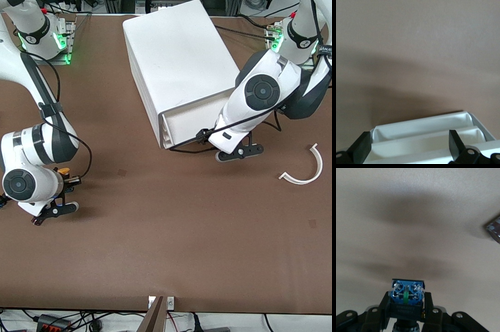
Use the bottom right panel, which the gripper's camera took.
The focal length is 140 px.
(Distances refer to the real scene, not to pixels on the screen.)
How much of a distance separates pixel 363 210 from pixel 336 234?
0.054 meters

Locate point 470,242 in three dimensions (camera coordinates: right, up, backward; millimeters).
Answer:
(74, 11, -190)

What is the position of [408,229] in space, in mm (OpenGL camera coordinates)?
(-13, 27, -184)

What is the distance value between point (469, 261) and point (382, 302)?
13.6 centimetres

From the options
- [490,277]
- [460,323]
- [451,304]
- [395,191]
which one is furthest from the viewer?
[451,304]

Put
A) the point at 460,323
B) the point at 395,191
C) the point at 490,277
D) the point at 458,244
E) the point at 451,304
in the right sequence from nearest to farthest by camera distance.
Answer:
the point at 460,323
the point at 395,191
the point at 458,244
the point at 490,277
the point at 451,304

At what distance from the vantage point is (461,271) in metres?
0.209

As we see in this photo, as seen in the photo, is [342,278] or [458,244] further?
[342,278]

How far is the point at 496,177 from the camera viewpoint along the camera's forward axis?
0.519ft

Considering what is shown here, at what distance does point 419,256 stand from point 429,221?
0.177 feet

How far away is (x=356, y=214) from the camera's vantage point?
0.582 feet

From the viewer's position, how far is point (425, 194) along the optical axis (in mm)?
167

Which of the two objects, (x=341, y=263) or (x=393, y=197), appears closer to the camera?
(x=393, y=197)

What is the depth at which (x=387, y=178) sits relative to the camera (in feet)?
0.527

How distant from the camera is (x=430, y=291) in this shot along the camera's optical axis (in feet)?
0.736

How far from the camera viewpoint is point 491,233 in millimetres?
167

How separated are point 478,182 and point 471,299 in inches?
7.08

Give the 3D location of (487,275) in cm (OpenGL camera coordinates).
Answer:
(10.9, -4.0, -21.1)

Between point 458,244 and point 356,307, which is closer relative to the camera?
point 458,244

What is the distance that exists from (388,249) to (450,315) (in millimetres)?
164

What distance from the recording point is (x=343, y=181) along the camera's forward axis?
16.2 centimetres

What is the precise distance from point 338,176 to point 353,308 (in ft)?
0.700

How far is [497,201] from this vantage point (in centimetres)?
16.8
